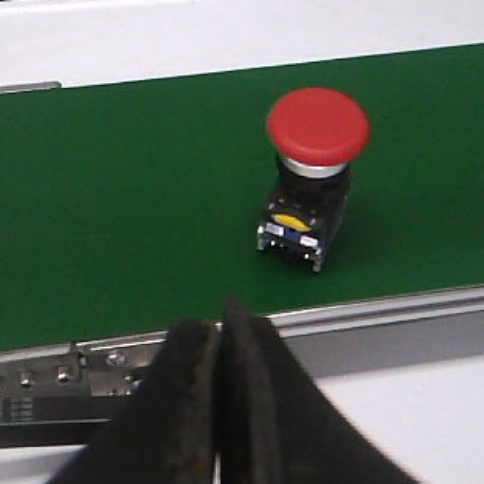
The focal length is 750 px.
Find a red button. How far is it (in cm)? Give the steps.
Location: (318, 127)
Endpoints: (267, 127), (369, 127)
Size in the image = 369 - 267 = 102 px
True size ≈ 3.8 cm
Distance = focal length * true size / size in the image = 750 * 3.8 / 102 = 27.9 cm
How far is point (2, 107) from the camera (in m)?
0.388
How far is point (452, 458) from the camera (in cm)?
34.9
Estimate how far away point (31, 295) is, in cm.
32.1
